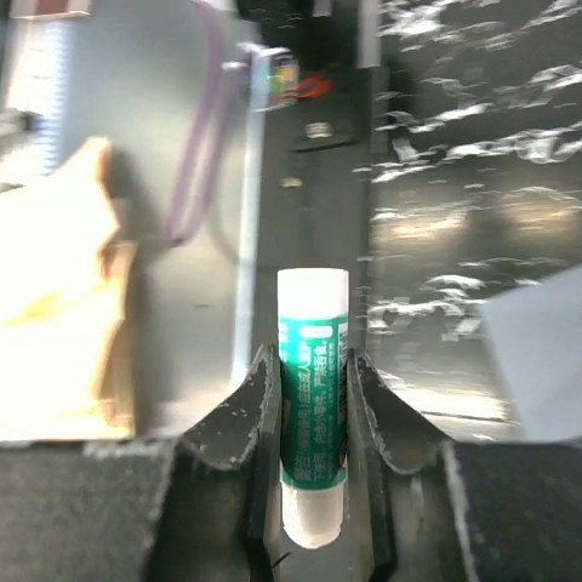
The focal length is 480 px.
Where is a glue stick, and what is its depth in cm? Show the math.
Pixel: (312, 294)
Edge pixels: (313, 269), (313, 547)
Span in pixels = 547 − 269 = 278 px
True span ≈ 7.4 cm
Depth = focal length × true span / span in pixels = 480 × 7.4 / 278 = 12.8 cm
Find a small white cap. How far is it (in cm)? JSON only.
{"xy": [312, 514], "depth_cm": 12.6}
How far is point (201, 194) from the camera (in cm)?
50.2
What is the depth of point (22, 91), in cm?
69.0
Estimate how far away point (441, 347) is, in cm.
37.1
